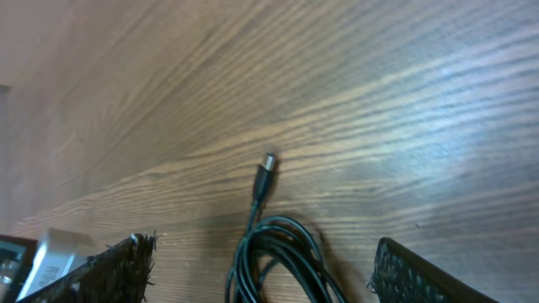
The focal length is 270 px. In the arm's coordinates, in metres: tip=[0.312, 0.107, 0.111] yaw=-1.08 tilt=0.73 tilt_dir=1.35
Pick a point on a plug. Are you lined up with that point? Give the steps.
Plug: pixel (267, 164)
Going straight down, the gripper lands at: (363, 202)
Gap right in the image ≈ -0.083 m
Gap up in the image ≈ 0.026 m
Image right, in the arm's axes = (cos(yaw), sin(yaw)) = (cos(-1.08), sin(-1.08)) = (0.471, -0.882)
Image up, in the arm's axes = (-sin(yaw), cos(yaw)) = (0.882, 0.471)
Move = gap right × image right + gap up × image up = -0.083 × (0.471, -0.882) + 0.026 × (0.882, 0.471) = (-0.016, 0.085) m
New position = tip + move = (0.312, 0.107) + (-0.016, 0.085) = (0.296, 0.192) m
Distance to move = √((-0.016)² + 0.085²) = 0.086 m
Lined up (within 0.02 m)? 0.086 ≥ 0.02, so no
